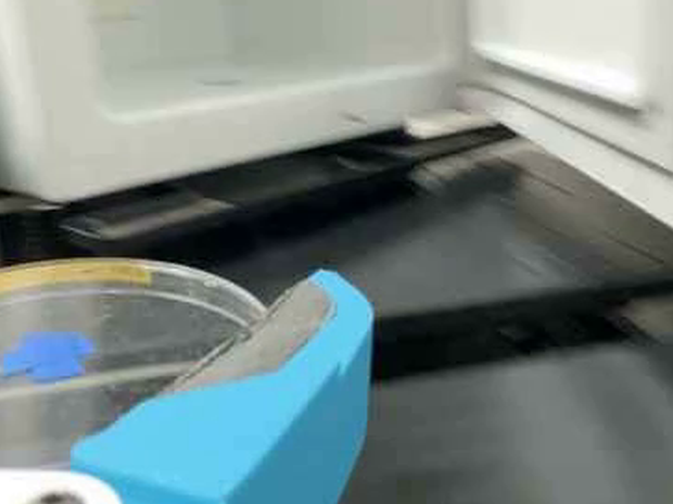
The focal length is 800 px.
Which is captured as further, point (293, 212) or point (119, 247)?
point (293, 212)

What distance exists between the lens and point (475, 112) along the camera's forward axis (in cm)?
58.2

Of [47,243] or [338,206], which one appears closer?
[47,243]

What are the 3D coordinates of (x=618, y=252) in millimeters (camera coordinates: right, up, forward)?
(131, 0, 383)

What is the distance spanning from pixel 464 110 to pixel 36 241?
0.314 metres

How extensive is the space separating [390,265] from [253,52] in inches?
15.09

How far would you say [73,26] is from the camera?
37.1 centimetres

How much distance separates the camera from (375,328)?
32.6 centimetres

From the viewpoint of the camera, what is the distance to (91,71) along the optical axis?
38.1cm

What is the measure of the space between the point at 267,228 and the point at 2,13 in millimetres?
171

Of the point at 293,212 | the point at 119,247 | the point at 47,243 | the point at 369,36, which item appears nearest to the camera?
the point at 119,247

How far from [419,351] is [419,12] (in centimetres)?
31.6

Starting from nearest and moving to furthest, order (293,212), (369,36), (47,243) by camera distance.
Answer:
(47,243) → (293,212) → (369,36)

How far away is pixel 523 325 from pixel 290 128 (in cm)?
19.4

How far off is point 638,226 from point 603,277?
78 mm

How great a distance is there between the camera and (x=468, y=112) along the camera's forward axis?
1.909 ft

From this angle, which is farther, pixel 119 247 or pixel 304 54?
pixel 304 54

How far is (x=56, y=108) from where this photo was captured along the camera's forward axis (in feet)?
1.222

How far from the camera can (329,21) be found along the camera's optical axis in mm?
631

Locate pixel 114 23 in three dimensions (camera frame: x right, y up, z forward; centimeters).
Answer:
(-19.7, 20.3, 70.2)

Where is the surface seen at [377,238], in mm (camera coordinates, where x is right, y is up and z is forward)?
(21, 7, 420)

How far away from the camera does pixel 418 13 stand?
567mm

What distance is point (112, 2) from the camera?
27.36 inches
